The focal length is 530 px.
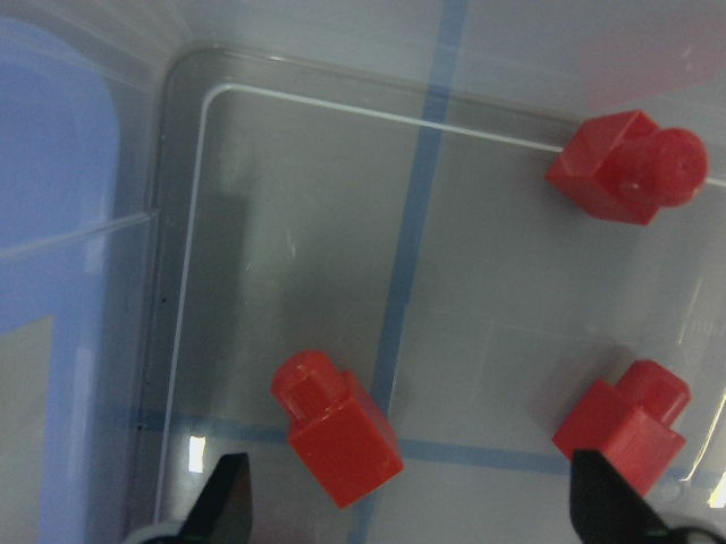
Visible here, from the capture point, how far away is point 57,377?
169 millimetres

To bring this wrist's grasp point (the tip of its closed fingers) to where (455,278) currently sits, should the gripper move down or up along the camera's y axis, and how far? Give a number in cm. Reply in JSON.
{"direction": "up", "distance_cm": 5.6}

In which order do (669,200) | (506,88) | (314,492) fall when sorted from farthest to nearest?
(314,492)
(506,88)
(669,200)

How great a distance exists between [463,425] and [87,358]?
0.530 feet

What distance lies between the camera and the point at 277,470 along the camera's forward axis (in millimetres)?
242

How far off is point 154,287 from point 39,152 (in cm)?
7.4

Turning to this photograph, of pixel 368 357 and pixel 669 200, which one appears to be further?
pixel 368 357

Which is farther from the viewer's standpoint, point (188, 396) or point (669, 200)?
point (188, 396)

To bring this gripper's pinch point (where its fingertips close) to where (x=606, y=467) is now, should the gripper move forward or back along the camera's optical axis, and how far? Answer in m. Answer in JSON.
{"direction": "back", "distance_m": 0.030}

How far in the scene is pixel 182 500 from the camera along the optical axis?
0.240 metres

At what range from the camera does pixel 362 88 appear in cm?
21.2

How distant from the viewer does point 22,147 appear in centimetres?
15.7

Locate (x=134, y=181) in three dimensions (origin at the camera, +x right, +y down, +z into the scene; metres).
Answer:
(-0.088, -0.035, 0.200)

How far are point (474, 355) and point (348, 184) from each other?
0.096 m

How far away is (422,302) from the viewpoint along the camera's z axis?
0.233m

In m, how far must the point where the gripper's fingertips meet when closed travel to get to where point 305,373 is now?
0.059

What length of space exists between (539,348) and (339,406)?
0.328 ft

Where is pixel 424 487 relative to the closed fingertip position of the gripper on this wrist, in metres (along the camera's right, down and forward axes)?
(0.016, 0.045, 0.091)

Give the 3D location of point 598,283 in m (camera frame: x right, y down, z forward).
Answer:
(0.105, 0.004, 0.238)

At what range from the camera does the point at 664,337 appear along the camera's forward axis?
0.247 meters

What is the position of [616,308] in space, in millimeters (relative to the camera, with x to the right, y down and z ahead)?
(115, 16, 241)

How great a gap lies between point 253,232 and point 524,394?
14.4 centimetres

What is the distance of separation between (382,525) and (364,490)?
0.061 meters

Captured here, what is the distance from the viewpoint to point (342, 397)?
20.5 centimetres

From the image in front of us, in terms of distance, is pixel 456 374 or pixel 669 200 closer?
pixel 669 200

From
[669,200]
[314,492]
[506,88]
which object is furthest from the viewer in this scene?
[314,492]

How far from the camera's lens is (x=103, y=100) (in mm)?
173
